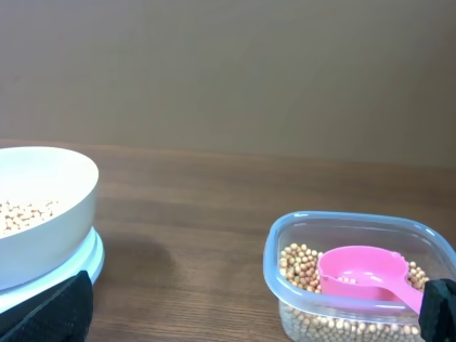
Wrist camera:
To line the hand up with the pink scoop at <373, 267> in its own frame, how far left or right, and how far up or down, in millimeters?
right 99 mm; down 145 mm
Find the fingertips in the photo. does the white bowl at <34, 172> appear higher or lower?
higher
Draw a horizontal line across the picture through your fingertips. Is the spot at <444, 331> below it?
yes
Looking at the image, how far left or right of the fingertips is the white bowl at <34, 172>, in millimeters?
left 243 mm
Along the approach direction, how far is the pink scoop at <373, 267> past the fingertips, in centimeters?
18.0 cm
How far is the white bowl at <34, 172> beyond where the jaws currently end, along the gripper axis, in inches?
10.2 in
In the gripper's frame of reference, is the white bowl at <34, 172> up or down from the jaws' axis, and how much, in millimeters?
down 88 mm
